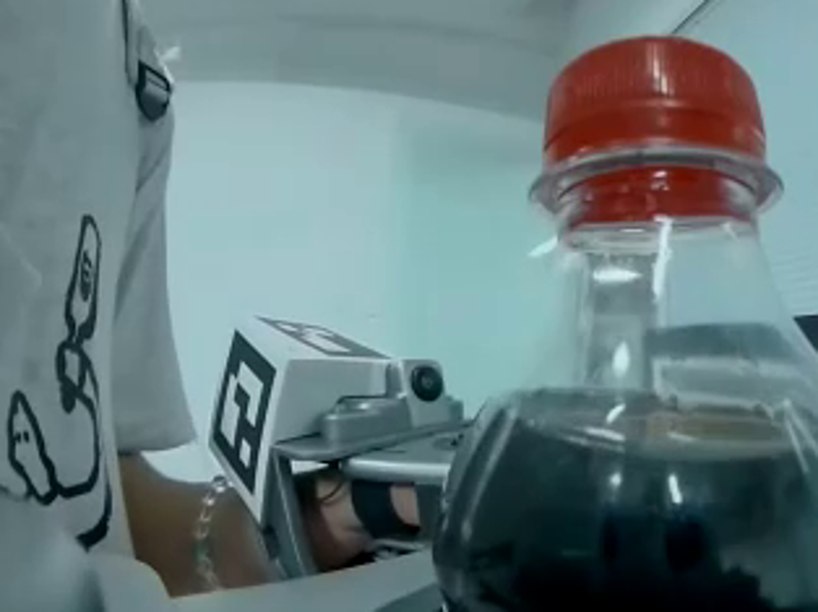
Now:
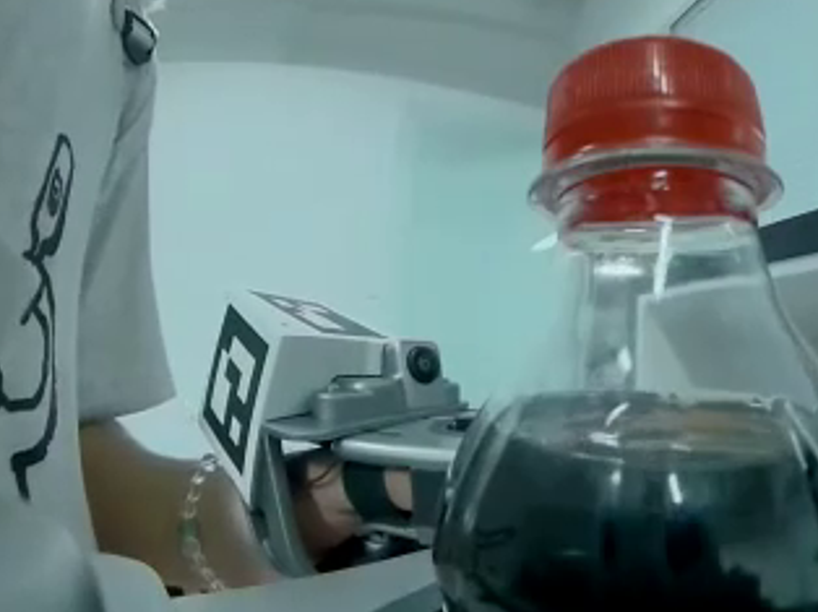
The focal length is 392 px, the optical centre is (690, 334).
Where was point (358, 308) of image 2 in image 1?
[361, 329]
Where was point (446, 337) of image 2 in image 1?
[448, 356]
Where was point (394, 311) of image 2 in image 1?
[395, 329]
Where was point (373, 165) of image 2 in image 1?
[369, 183]
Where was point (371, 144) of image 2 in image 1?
[366, 162]
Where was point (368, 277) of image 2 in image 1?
[368, 296]
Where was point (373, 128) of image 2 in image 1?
[368, 146]
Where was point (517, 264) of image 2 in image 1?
[516, 278]
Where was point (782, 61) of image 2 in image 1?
[778, 80]
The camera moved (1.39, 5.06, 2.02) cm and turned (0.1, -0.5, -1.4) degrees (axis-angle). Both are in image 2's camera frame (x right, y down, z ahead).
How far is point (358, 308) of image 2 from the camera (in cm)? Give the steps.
In image 1: (361, 329)
Lens distortion: too large to triangulate
Depth by eye: about 142.3 cm
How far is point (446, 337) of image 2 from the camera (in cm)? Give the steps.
In image 1: (448, 356)
Lens distortion: too large to triangulate
Depth by eye: about 160.7 cm
